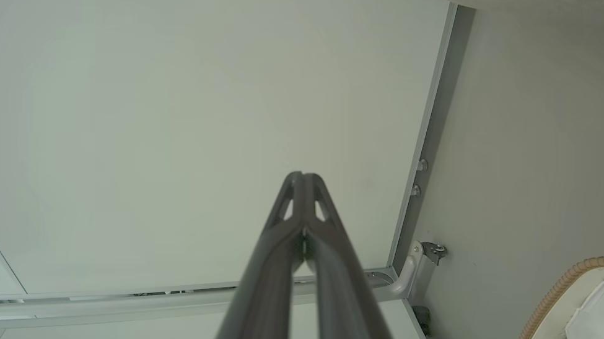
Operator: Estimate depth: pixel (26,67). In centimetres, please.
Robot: 60.0
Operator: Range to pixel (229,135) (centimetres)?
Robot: 76.3
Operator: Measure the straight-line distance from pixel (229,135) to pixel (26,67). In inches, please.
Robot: 17.1
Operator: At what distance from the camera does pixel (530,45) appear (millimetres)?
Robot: 590
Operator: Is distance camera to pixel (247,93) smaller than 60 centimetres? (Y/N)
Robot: N
